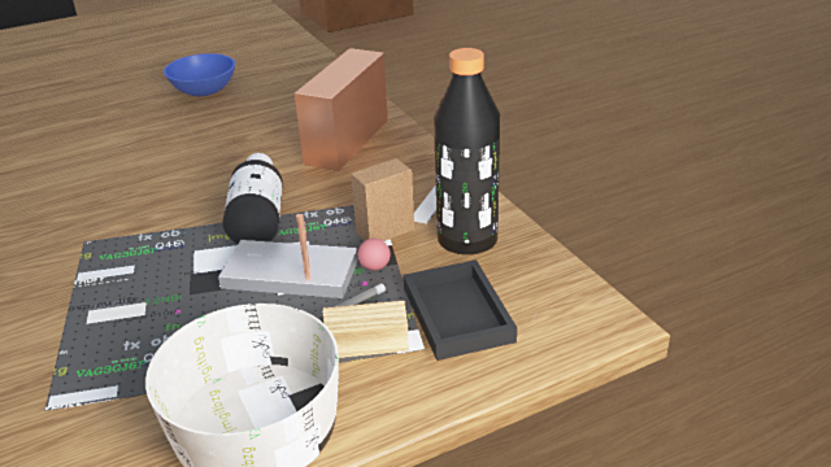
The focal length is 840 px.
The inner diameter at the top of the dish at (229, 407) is 13.7 centimeters.
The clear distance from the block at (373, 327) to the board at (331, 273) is 4.9 centimeters.
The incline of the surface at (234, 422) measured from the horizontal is 0°.
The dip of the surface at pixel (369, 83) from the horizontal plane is 90°.
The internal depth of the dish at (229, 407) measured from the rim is 5.9 centimeters.
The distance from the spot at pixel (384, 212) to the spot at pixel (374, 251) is 5.7 centimeters.
